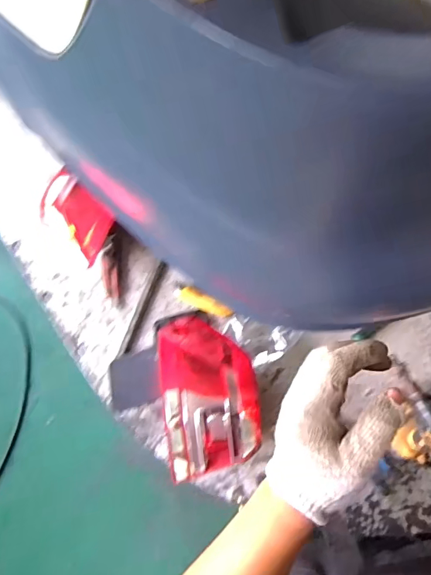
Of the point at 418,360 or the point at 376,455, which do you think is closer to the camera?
the point at 376,455

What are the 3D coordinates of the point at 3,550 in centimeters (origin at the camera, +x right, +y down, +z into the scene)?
(-65.7, 81.5, 140.5)

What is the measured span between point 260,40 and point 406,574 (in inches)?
15.79

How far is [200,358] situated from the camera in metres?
0.847

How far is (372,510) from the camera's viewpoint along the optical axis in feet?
2.829

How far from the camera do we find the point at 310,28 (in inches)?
8.69

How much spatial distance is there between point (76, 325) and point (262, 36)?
88.0cm

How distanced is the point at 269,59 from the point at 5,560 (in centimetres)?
166.7

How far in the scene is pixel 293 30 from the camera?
8.66 inches

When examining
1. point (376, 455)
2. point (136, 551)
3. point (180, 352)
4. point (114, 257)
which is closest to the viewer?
point (376, 455)

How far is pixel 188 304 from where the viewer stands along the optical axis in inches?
39.16

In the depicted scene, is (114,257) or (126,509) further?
(126,509)

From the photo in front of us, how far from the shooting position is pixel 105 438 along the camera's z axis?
1.547 m

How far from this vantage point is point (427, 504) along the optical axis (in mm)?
863

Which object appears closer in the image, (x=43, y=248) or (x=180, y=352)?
(x=180, y=352)

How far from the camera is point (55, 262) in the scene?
41.13 inches

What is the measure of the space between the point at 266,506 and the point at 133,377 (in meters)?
0.600

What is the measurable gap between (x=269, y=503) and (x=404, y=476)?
23.95 inches

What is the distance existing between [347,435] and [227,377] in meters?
0.485

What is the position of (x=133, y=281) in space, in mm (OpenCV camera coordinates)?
(-184, -12, 1011)

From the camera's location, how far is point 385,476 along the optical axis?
0.874m

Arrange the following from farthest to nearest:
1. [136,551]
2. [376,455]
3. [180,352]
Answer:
[136,551] → [180,352] → [376,455]

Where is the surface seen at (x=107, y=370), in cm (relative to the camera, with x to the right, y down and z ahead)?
(-22.9, 17.7, 96.0)
